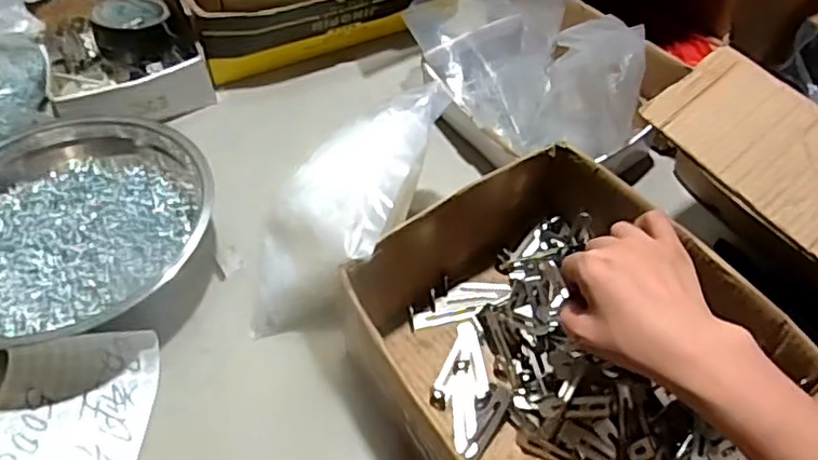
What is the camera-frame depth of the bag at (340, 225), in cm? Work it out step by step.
Edges: (450, 96), (252, 320)
True size across the line of sight ≈ 27.5 cm
Size in the image = √((450 - 252)² + (320 - 96)²) = 299 px
Focal length ≈ 670 px
Depth = focal length · true size / size in the image = 670 · 27.5 / 299 = 61.6 cm
